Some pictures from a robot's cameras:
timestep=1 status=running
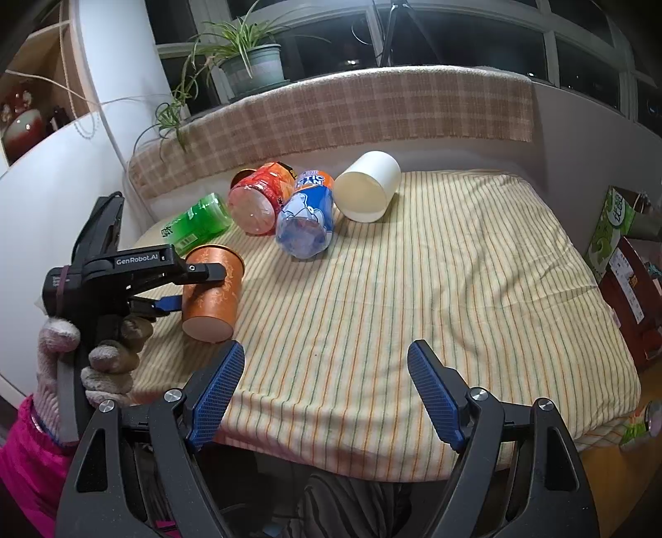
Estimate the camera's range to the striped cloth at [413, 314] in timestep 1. 0.211 m.
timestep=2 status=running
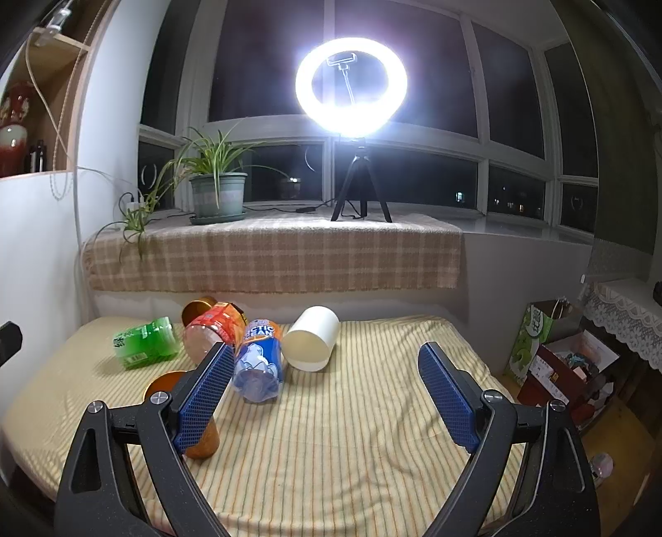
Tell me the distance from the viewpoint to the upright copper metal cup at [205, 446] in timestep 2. 0.196 m.
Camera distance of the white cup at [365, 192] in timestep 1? 0.292 m.
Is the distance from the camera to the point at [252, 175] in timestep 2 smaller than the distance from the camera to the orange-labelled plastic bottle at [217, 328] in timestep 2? No.
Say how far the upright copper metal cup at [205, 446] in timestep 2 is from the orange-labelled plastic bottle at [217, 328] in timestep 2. 0.172 m.
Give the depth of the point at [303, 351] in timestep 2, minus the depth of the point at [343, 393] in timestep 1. 0.174 m.
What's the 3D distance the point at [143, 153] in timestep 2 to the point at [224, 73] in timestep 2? 0.633 m.
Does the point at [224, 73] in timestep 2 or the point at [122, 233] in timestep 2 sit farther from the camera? The point at [224, 73] in timestep 2.
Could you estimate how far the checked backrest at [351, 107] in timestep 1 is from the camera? 0.359 m.
